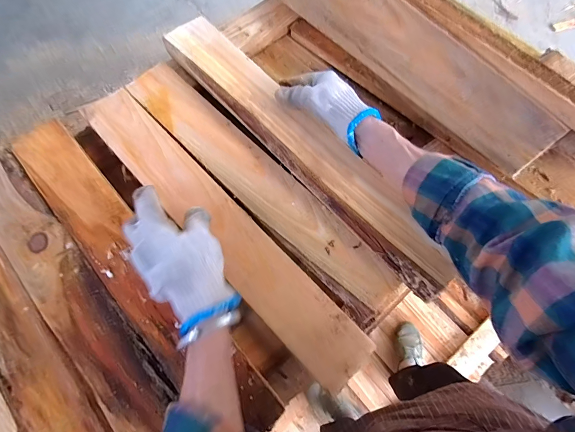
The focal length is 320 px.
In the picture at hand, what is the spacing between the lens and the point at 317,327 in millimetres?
351

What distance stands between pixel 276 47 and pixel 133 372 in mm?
518

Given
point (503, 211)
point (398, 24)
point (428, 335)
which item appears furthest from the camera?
point (428, 335)

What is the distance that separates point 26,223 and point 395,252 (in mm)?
455

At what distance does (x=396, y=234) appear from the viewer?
366 mm

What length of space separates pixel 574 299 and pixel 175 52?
0.543 metres

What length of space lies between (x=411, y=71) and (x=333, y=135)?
5.38 inches

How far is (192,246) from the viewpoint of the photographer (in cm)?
29.8

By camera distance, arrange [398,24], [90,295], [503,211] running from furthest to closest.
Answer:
[398,24], [90,295], [503,211]

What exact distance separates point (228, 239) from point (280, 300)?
3.77 inches

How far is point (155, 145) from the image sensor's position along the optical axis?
43.8cm

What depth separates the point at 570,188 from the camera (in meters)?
0.396

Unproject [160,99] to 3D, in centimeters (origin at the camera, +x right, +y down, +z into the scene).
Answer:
(-18.5, -16.9, 46.5)

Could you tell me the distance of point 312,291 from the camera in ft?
1.207

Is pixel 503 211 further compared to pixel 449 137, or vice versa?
pixel 449 137

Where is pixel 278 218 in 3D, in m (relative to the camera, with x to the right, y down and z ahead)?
(-0.011, 0.004, 0.397)

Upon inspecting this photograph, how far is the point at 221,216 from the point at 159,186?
0.092 m

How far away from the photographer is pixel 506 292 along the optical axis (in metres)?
0.272

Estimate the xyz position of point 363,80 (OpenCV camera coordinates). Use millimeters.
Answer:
(117, -208, 489)

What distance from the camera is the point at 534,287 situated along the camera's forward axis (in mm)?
233

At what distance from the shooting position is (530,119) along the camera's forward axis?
0.361 m

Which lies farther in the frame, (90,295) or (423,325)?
(423,325)

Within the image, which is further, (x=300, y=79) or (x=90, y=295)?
(x=300, y=79)
